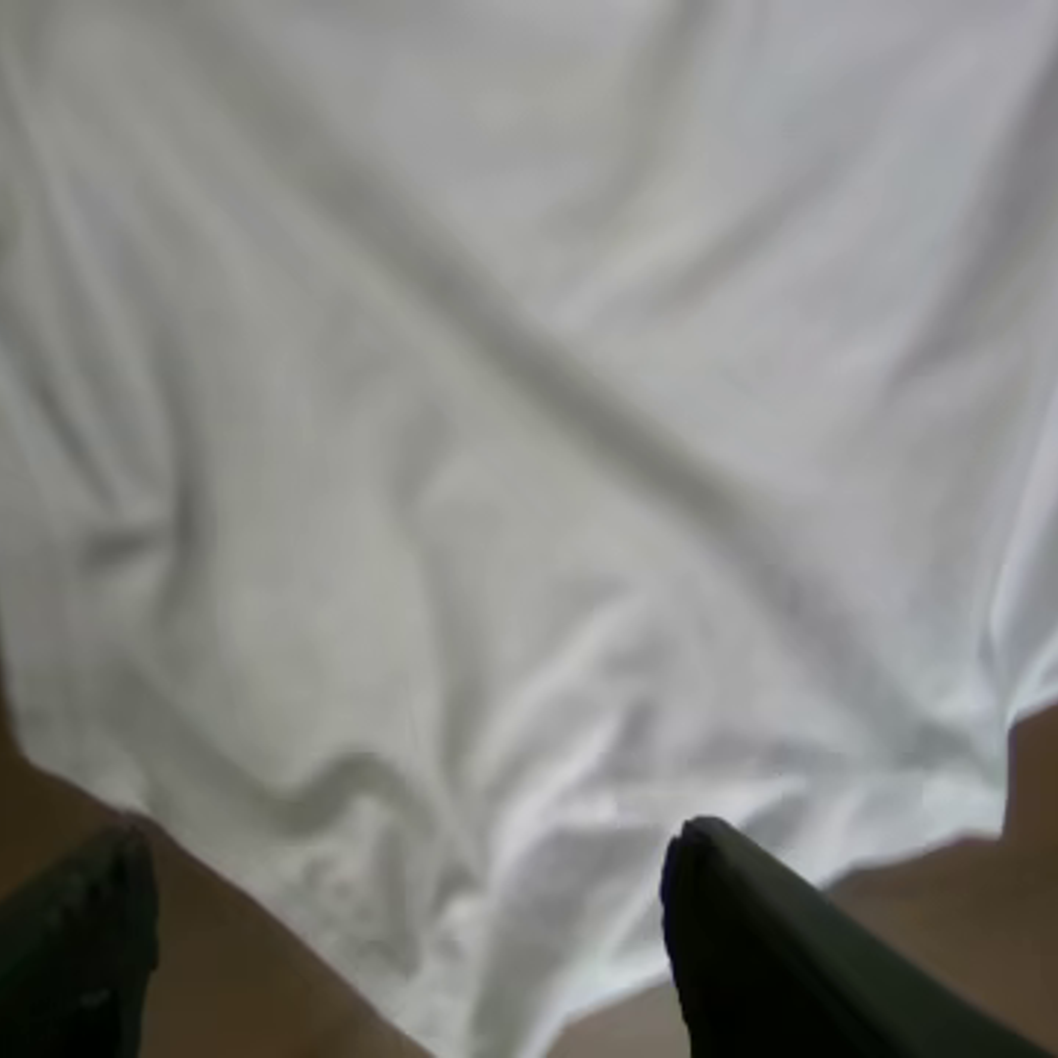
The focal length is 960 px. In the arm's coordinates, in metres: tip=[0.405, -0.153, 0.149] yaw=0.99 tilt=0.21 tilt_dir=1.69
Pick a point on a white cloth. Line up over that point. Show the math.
White cloth: at (624, 395)
Going straight down, the gripper lands at: (308, 472)
Error right in the picture ~ 0.082 m
Error up in the picture ~ 0.018 m
Picture right, in the arm's axes = (cos(yaw), sin(yaw)) = (cos(0.99), sin(0.99)) = (0.549, 0.836)
Picture up, in the arm's axes = (-sin(yaw), cos(yaw)) = (-0.836, 0.549)
Move = error right * picture right + error up * picture up = 0.082 * (0.549, 0.836) + 0.018 * (-0.836, 0.549) = (0.030, 0.078) m
New position = tip + move = (0.405, -0.153) + (0.030, 0.078) = (0.435, -0.075) m
Length of the move = sqrt(0.030**2 + 0.078**2) = 0.084 m
Lined up before the move (within 0.02 m)? 0.084 >= 0.02, so no
